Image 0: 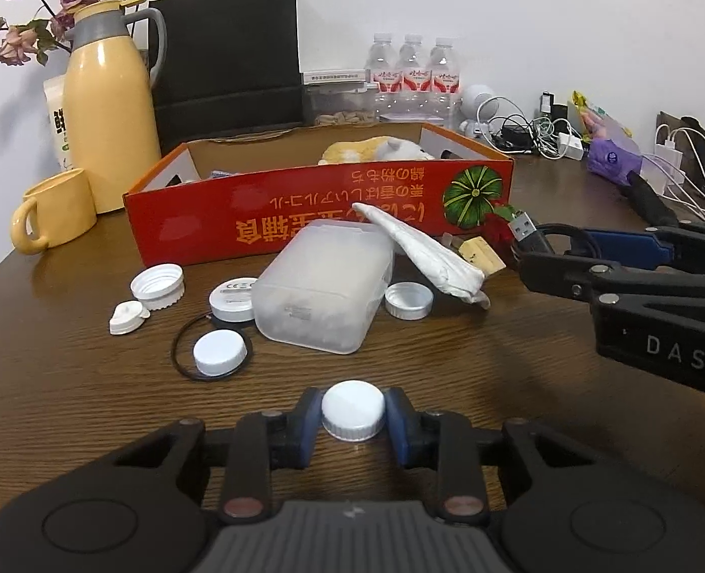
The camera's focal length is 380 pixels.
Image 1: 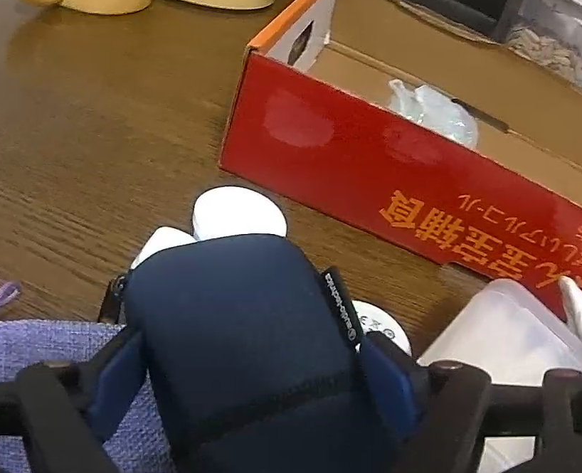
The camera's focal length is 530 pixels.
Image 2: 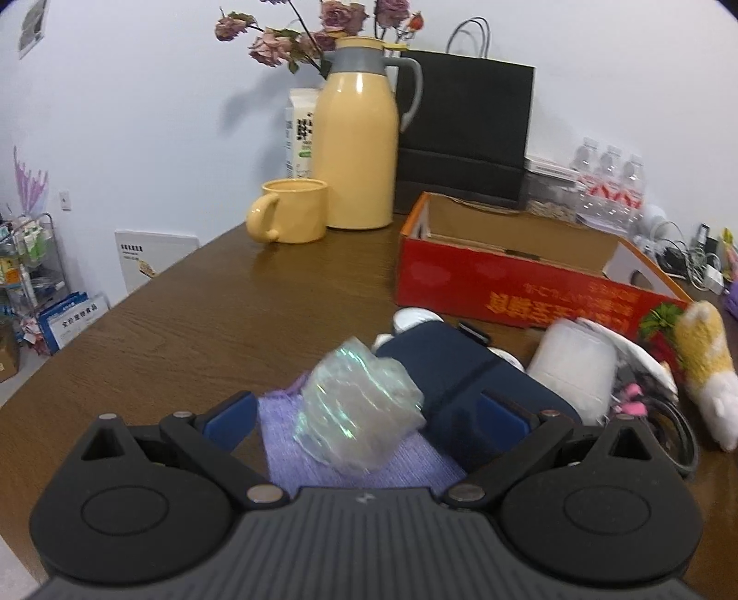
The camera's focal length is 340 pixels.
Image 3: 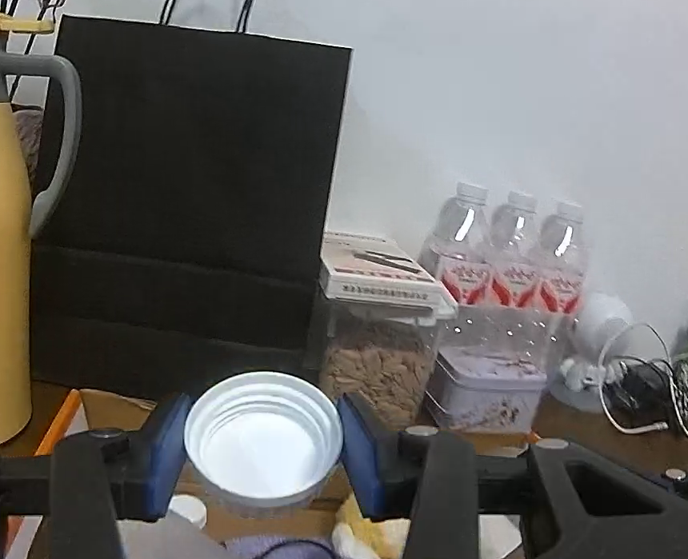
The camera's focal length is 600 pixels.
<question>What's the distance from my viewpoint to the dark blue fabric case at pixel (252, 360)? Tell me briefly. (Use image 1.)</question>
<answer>Its depth is about 5.6in.</answer>
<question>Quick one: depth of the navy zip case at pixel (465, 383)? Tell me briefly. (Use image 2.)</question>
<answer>Close to 7.5in.</answer>
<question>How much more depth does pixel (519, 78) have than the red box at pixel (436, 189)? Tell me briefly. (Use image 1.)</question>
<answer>6.6in behind.</answer>
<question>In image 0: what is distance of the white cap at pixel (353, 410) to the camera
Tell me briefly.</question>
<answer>The depth is 5.8in.</answer>
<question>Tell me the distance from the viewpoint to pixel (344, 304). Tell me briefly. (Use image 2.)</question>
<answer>Its depth is about 13.2in.</answer>
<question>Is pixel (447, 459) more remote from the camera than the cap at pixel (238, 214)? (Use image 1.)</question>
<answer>nope</answer>
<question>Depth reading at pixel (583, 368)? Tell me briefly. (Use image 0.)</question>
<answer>It's 7.3in away.</answer>
